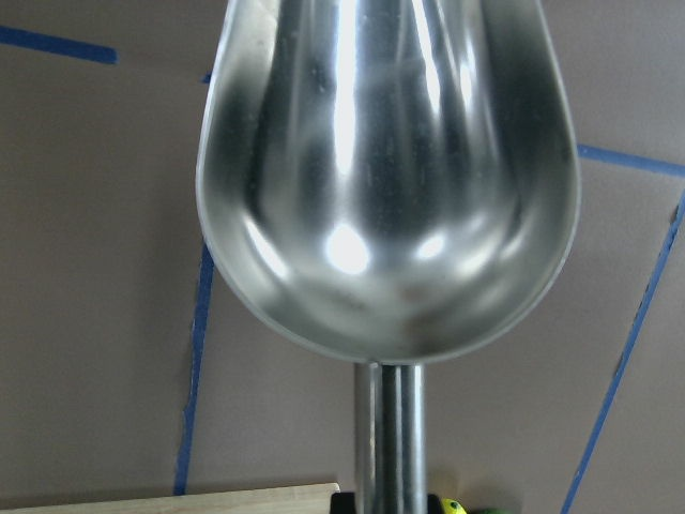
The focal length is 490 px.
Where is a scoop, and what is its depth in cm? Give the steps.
Pixel: (384, 161)
Edges: (213, 257), (565, 257)
Size in pixels = 565 - 213 = 352 px
Physical size ≈ 9.5 cm
Distance = focal length * physical size / size in pixels = 490 * 9.5 / 352 = 13.2 cm
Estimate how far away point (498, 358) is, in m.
0.450
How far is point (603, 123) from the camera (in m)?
0.399
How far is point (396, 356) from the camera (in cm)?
11.8
